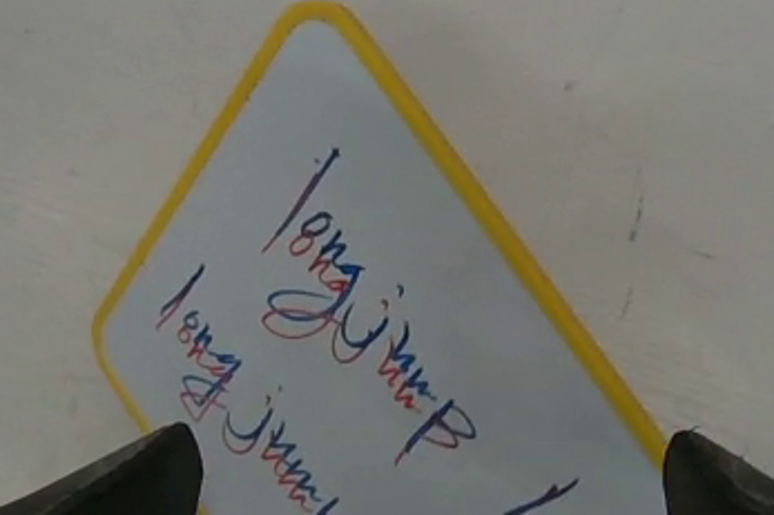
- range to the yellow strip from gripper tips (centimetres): 15.6
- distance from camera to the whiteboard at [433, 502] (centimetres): 29.2
